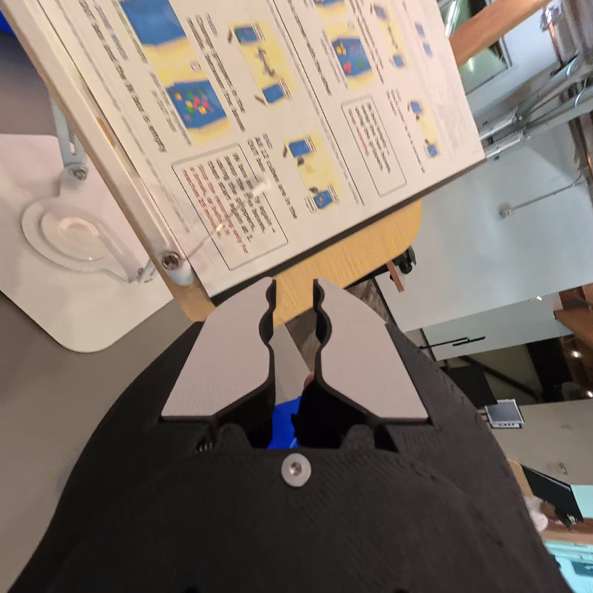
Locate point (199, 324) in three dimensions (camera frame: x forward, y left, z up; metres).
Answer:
(0.093, 0.036, -0.010)

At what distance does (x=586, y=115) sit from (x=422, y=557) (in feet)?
15.176

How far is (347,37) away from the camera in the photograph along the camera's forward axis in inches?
8.44

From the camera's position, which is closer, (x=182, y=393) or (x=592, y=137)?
(x=182, y=393)

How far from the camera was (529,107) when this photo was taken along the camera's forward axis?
8.997 feet

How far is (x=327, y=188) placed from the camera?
0.209 meters

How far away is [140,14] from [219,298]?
198 mm

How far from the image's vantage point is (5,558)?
6.81 inches

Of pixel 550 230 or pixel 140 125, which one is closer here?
pixel 140 125

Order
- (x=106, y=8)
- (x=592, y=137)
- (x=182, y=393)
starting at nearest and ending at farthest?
(x=182, y=393) → (x=106, y=8) → (x=592, y=137)

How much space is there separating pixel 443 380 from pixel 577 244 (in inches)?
198.01

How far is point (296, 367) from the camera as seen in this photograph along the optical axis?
0.530 metres

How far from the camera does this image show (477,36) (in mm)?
1738

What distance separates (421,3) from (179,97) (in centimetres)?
31.2

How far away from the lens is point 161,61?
0.171 meters

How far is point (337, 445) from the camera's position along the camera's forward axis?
0.302m

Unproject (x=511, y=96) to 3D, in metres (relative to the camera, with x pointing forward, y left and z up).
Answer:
(3.040, -2.628, 2.440)
